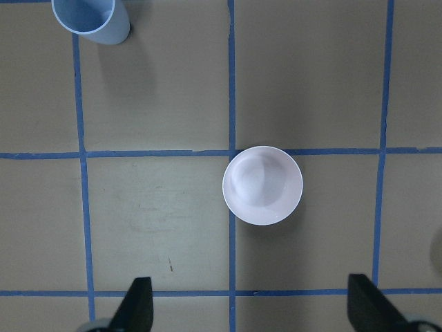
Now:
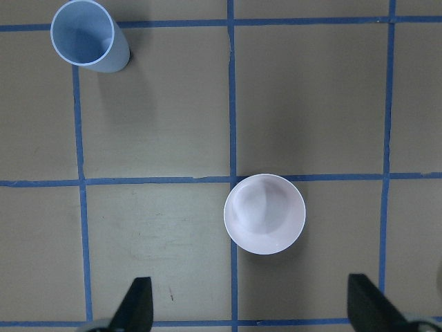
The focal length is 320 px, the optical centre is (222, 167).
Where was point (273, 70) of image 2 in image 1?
[272, 44]
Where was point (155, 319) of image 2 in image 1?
[155, 293]
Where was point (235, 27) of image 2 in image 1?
[235, 0]
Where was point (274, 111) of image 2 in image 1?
[273, 85]
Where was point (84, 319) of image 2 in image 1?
[85, 288]
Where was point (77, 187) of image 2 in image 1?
[78, 160]
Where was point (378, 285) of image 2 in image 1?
[372, 257]
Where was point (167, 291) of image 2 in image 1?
[167, 262]
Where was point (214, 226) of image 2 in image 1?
[213, 199]
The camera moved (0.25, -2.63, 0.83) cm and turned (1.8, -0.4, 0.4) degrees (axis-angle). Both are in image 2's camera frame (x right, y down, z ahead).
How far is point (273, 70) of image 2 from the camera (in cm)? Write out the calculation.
Match in image 1: (272, 44)
Lens distortion: small
Without the rotation = (272, 44) rotated by (-1.8, 0.4, -0.4) degrees = (273, 55)
Shift in y = 55 - 70 = -15 px
Pixels from centre = 55 - 167 = -112 px
Depth = (focal length * move down - pixels from centre * move ahead) / shift = (320 * (-2.63) - (-112) * 0.83) / (-15) = (-841.6 - (-92.96)) / (-15) = -748.64 / (-15) = 49.9 cm
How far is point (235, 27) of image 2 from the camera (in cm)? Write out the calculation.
Match in image 1: (235, 0)
Lens distortion: small
Without the rotation = (235, 0) rotated by (-1.8, 0.4, -0.4) degrees = (236, 12)
Shift in y = 12 - 27 = -15 px
Pixels from centre = 12 - 167 = -155 px
Depth = (focal length * move down - pixels from centre * move ahead) / shift = (320 * (-2.63) - (-155) * 0.83) / (-15) = (-841.6 - (-128.65)) / (-15) = -712.95 / (-15) = 47.5 cm
